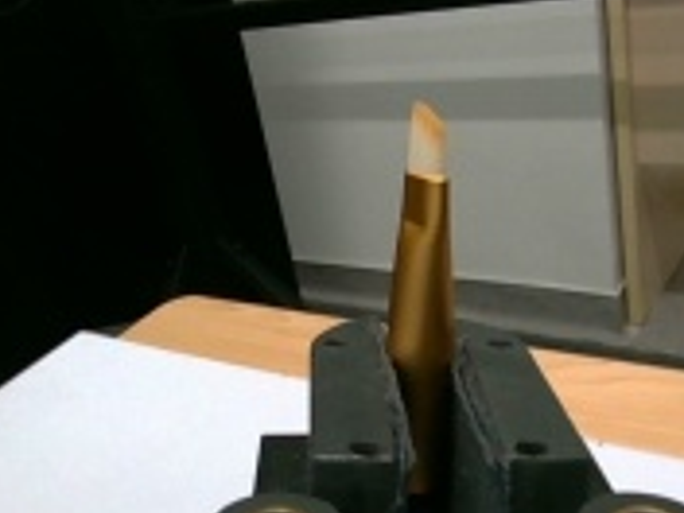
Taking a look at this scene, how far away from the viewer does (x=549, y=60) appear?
4.656 ft

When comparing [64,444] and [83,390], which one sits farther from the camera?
[83,390]

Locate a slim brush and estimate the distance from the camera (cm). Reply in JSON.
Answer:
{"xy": [417, 262], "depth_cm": 9.8}

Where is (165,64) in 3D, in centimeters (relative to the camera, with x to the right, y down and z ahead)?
(-31.5, -33.9, 154.3)

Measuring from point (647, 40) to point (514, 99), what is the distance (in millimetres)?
231

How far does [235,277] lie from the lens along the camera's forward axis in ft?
5.58

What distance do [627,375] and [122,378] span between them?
0.32 m

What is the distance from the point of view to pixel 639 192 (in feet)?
4.86

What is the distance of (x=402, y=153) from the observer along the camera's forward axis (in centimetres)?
164.7

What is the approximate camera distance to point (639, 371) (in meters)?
0.48

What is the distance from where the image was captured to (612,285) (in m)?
1.54

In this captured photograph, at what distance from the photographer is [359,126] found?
1673 mm

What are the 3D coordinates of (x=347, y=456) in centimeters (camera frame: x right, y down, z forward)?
(0.1, 1.8, 7.6)

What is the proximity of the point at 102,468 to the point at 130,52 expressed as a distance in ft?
3.85

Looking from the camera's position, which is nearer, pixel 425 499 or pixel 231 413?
pixel 425 499

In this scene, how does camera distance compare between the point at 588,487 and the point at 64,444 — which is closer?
the point at 588,487

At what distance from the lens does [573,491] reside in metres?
0.08

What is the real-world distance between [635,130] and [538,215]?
0.745 feet
